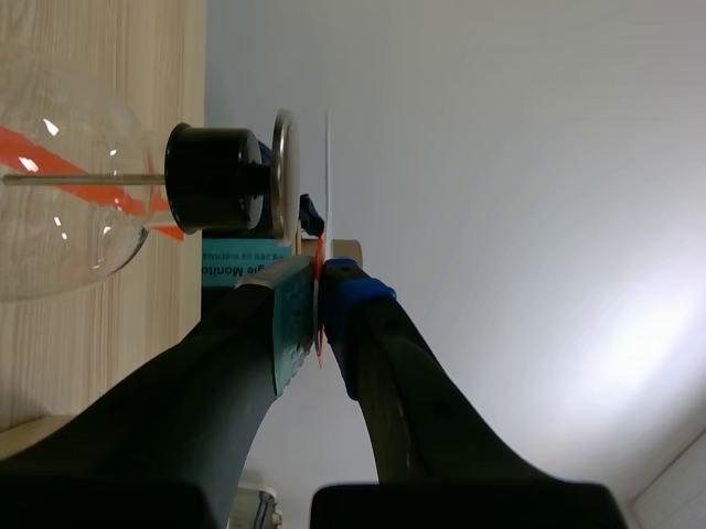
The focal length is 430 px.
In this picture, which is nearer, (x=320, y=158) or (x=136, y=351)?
(x=136, y=351)

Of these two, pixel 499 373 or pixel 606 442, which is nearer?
pixel 499 373

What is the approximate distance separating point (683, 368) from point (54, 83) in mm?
1933

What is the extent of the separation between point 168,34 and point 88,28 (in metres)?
0.156

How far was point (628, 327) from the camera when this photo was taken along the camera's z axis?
141.3 centimetres

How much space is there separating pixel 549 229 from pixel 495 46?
0.512 meters

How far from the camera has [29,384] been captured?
0.756 feet

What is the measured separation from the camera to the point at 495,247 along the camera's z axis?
122.0 cm

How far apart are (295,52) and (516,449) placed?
1.758 meters

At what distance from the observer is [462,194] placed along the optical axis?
1.131 m

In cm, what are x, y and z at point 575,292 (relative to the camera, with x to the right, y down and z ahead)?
(66.2, 9.5, 131.9)

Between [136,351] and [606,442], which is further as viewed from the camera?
[606,442]

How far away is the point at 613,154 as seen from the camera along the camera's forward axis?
1085mm

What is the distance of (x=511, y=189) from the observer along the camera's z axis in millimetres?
1126

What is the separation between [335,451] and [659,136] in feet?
5.210

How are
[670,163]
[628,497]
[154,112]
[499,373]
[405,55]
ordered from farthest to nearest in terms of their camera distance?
[628,497]
[499,373]
[670,163]
[405,55]
[154,112]

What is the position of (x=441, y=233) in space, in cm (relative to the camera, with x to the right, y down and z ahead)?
(22.5, -7.9, 118.9)

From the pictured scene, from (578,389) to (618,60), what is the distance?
1.152 metres

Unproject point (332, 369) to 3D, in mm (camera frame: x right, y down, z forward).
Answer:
(-94, 373, 1492)

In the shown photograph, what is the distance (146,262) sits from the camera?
37.5 centimetres

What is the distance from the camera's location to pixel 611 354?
4.866ft

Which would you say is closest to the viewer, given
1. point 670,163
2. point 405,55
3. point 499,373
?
point 405,55

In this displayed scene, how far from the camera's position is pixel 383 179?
43.36 inches
